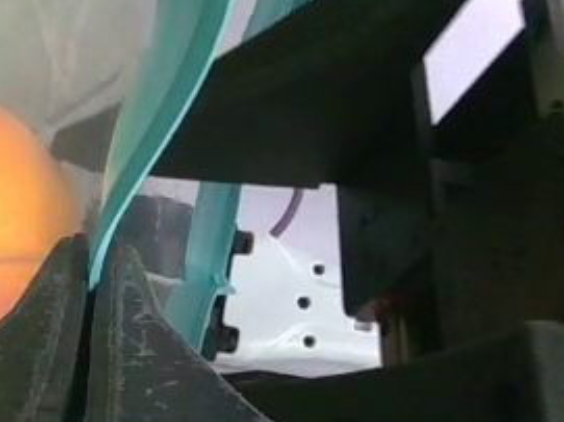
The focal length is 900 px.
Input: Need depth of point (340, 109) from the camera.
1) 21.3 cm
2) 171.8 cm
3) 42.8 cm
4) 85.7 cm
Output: 1
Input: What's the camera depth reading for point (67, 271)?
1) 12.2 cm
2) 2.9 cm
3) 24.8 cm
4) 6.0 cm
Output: 1
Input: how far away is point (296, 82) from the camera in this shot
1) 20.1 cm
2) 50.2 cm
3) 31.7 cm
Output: 1
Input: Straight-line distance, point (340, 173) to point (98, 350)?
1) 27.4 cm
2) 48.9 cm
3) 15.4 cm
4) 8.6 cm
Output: 3
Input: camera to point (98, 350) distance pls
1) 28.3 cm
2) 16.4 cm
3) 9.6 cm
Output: 3
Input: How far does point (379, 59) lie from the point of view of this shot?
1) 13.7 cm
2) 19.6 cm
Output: 2
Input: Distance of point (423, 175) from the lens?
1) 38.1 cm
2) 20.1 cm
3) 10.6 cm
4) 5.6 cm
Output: 2
